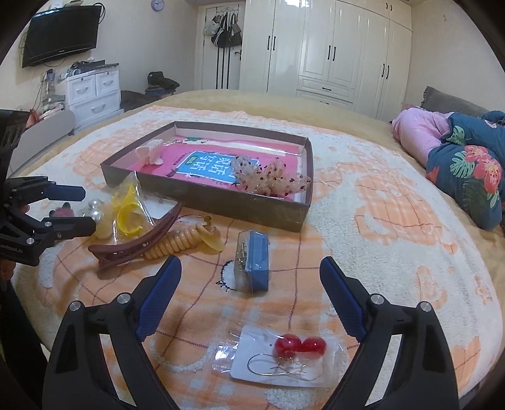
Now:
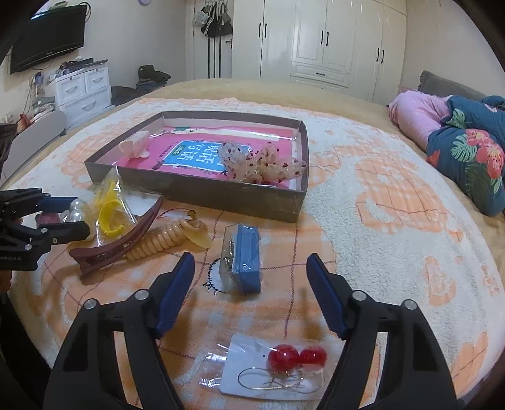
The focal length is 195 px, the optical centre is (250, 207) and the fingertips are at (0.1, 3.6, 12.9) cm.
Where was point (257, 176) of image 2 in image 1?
[266, 188]
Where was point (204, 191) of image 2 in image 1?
[217, 200]
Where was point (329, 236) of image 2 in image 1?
[329, 244]
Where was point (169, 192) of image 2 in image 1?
[184, 199]
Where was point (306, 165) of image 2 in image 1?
[311, 181]
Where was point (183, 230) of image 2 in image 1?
[199, 233]
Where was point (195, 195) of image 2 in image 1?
[209, 203]
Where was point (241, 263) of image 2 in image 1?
[253, 263]
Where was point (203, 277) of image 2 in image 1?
[216, 276]
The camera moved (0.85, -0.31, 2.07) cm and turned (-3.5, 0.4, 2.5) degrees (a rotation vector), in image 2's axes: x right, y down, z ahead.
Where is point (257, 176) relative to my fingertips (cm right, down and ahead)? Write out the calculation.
Same point in image 1: (266, 188)
Lens distortion: small
With the camera's turn undone = (266, 188) rotated by (3.5, -0.4, -2.5) degrees = (264, 175)
Disparity in x = 264 − 257 = 7 px, too small to triangulate
Depth by eye ≈ 19.0 cm
Right of the camera = (x − centre x) × depth / focal length = (257 − 250) × 19.0 / 195 = 0.7 cm
Down from the camera = (y − centre y) × depth / focal length = (176 − 207) × 19.0 / 195 = -3.0 cm
From the fingertips = (right, down, depth) − fingertips = (0.7, -3.0, 19.0) − (0.1, 3.6, 12.9) = (0.6, -6.6, 6.1) cm
If I closed now, would that point be between the fingertips? no
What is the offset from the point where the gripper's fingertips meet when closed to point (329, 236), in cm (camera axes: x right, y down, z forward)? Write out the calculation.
Same point in image 1: (329, 244)
Lens distortion: small
With the camera's turn undone = (329, 244) rotated by (3.5, -0.4, -2.5) degrees = (328, 228)
Disparity in y = 228 − 236 = -8 px, too small to triangulate
Depth by eye ≈ 17.0 cm
Right of the camera ≈ 7.4 cm
Down from the camera ≈ 2.7 cm
From the fingertips = (right, down, depth) − fingertips = (7.4, 2.7, 17.0) − (0.1, 3.6, 12.9) = (7.3, -0.9, 4.1) cm
If I closed now, would that point be between the fingertips? no
